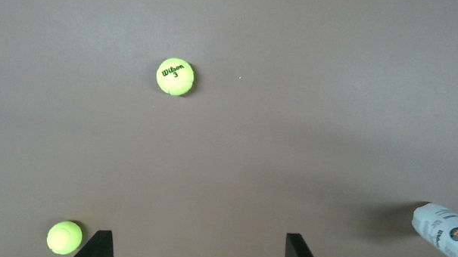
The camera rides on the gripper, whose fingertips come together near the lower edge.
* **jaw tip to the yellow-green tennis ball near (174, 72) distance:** 16 in.
